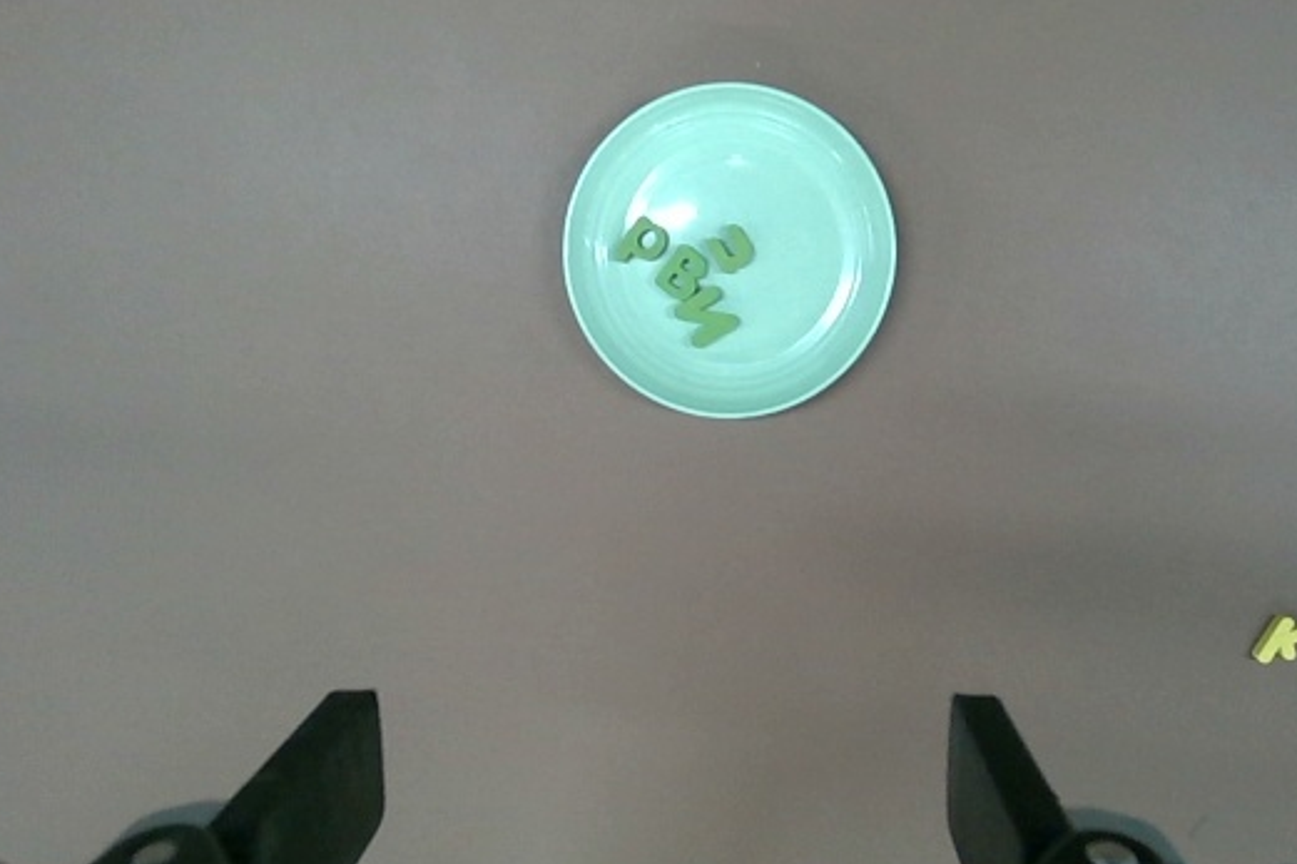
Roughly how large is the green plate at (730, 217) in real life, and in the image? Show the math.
Real size ≈ 19.8 cm
Edges: (729, 85), (729, 417)
Apparent size = 417 - 85 = 332 px
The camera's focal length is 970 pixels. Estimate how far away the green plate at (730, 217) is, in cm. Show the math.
Depth = focal length * real size / apparent size = 970 * 19.8 / 332 = 57.8 cm
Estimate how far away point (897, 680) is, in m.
0.631
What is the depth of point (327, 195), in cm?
60.7
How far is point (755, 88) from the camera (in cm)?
56.7
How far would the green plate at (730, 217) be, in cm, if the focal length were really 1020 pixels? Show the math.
Depth = focal length * real size / apparent size = 1020 * 19.8 / 332 = 60.8 cm
